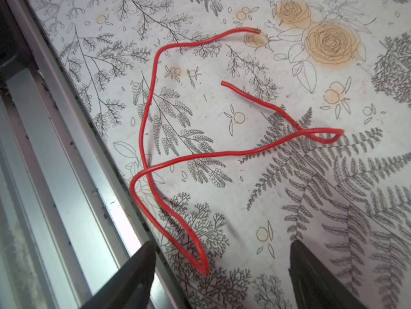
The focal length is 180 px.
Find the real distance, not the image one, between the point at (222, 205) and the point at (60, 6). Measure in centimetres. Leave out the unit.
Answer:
23.8
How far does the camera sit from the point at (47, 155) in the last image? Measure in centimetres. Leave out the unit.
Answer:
14.9
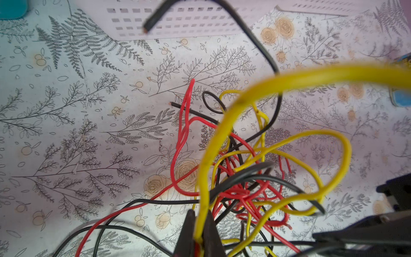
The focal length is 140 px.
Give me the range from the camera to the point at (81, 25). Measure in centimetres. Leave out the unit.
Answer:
17.7
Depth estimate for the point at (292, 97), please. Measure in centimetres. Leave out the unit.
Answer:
24.1
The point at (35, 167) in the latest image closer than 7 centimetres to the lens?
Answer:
No
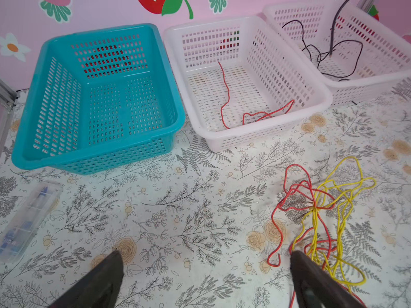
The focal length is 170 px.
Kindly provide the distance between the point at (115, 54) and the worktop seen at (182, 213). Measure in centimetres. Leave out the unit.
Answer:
43.2
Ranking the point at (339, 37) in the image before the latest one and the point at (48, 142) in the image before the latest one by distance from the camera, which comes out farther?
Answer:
point at (339, 37) in the image before the latest one
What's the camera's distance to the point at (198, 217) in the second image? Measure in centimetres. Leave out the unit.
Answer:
7.5
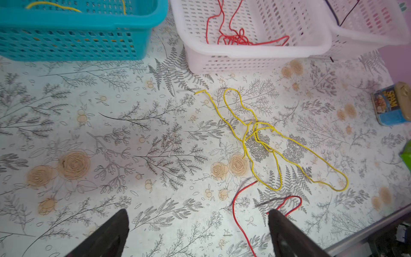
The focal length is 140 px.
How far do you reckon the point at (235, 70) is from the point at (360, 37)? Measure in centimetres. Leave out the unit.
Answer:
23.6
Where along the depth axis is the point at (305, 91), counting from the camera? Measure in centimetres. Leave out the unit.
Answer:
35.1
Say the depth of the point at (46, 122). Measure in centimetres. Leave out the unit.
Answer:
21.1
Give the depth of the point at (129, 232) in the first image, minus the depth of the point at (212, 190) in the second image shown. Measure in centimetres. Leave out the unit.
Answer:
3.1
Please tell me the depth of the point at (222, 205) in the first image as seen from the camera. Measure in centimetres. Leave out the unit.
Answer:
11.7
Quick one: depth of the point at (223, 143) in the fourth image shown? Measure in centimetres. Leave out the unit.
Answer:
27.2
